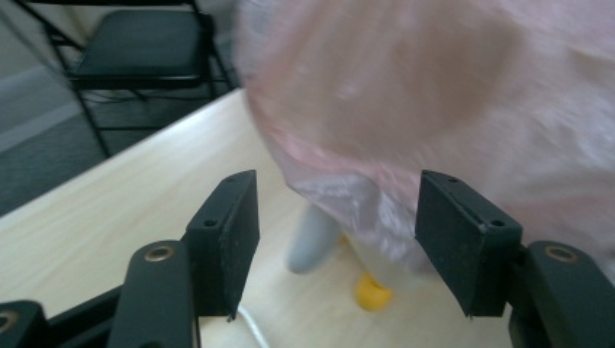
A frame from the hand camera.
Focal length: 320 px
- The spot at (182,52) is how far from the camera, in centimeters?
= 98.3
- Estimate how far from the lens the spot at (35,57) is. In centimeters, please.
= 118.3
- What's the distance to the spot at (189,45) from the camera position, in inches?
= 39.6
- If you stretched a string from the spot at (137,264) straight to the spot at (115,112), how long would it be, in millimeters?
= 1609
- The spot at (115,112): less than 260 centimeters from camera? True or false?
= True.
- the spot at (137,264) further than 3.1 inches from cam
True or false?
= False.
